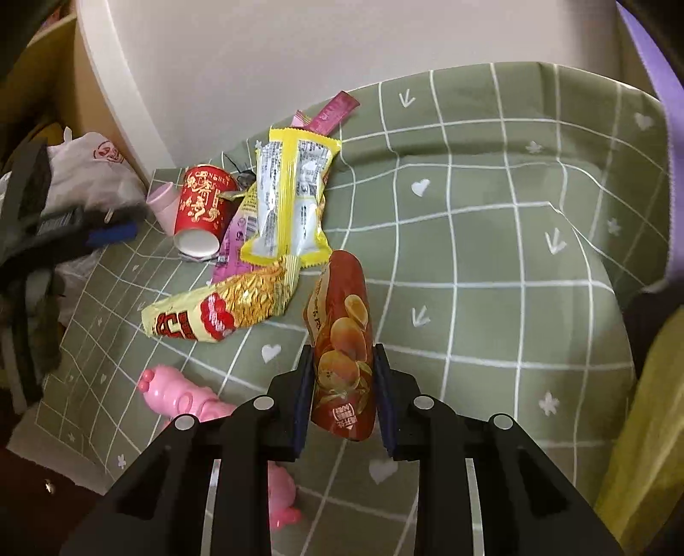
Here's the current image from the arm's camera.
am i right that the red snack packet near (342, 342) is further from camera than the green checked cloth near (492, 240)
Return a boolean.
=> False
How far is pixel (323, 481) from me, looking through this camera?
=> 11.4 centimeters.
Guess how far pixel (365, 231) is from the lens.
=> 21.7 centimeters.
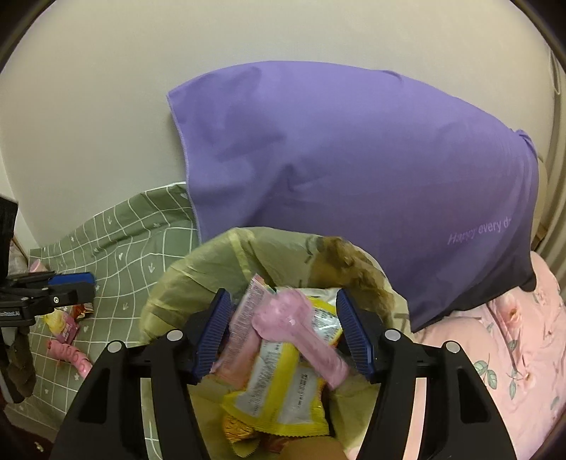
am i right that the pink stick wrapper near (244, 318) is further from camera than the yellow packet near (279, 393)
Return a boolean.
=> True
How far is the pink panda wrapper near (301, 336) from me, looking through this camera?
=> 14.4 centimeters.
Guess how far the bag near (198, 280) is from the lens.
=> 21.1 centimeters.
